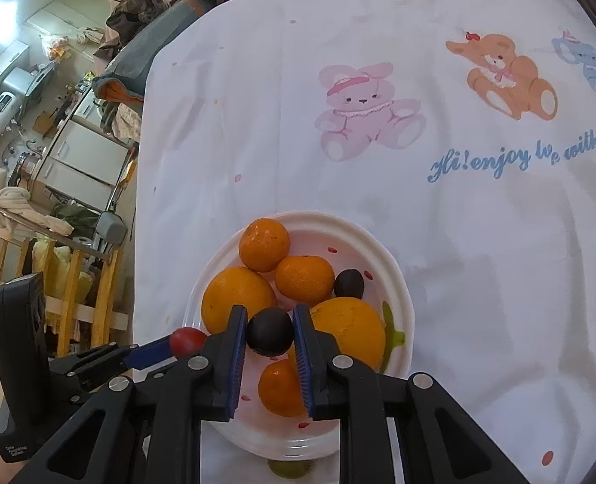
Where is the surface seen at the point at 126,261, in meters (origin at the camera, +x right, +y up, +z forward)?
(-1.102, -0.122, 1.457)

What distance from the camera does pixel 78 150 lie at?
1681 millimetres

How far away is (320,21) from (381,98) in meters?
0.227

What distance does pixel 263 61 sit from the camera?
345mm

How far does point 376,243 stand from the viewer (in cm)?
17.8

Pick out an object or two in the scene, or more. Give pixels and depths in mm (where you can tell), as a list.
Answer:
- plate (398,298): 159 mm
- red plum (188,341): 182 mm
- green fruit (289,468): 140 mm
- white cloth (366,153): 223 mm
- dark plum (269,330): 104 mm
- oranges (236,298)

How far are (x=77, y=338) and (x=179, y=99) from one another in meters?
2.132

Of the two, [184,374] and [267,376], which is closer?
[184,374]

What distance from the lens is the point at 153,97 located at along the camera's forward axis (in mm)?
364

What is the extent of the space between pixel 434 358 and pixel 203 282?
0.206m

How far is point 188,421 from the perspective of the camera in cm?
4.7

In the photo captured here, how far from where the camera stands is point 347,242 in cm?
19.6

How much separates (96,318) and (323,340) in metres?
1.580

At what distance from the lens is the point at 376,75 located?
243 millimetres

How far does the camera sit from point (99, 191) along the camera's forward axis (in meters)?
1.884

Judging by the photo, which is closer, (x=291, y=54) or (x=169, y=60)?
(x=291, y=54)

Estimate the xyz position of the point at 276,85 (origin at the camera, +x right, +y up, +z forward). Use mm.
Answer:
(-24, 210, 311)

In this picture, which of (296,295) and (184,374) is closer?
(184,374)
